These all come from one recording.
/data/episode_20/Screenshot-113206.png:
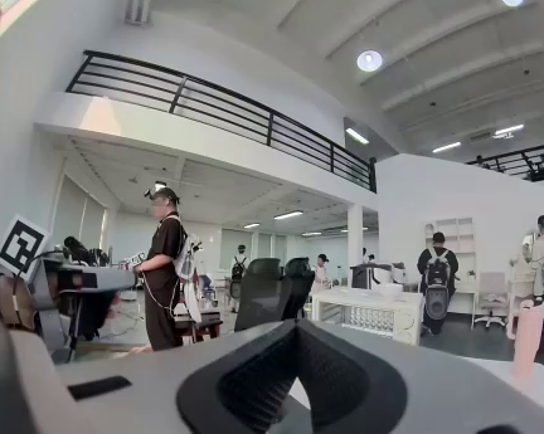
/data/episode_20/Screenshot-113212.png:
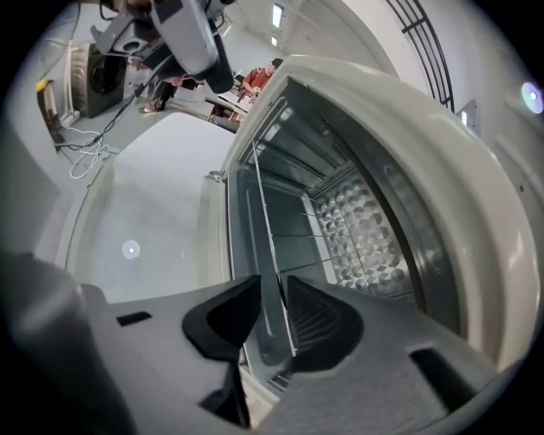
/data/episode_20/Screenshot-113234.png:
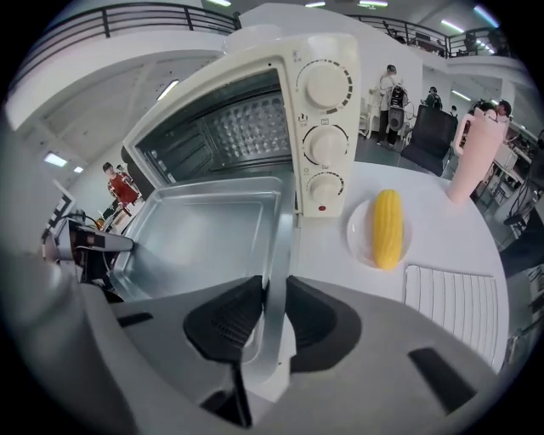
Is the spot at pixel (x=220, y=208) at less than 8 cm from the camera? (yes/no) no
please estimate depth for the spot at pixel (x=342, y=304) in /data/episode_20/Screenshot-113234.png 6 cm
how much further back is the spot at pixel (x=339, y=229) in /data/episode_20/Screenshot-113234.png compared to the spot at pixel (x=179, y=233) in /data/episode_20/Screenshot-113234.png 7 cm
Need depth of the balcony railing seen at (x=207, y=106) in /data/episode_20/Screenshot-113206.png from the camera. 275 cm
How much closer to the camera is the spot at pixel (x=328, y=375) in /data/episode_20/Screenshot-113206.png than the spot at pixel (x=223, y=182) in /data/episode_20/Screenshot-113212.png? 18 cm
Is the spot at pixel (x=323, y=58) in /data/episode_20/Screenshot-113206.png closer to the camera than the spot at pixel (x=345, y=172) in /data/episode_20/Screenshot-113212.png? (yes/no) no
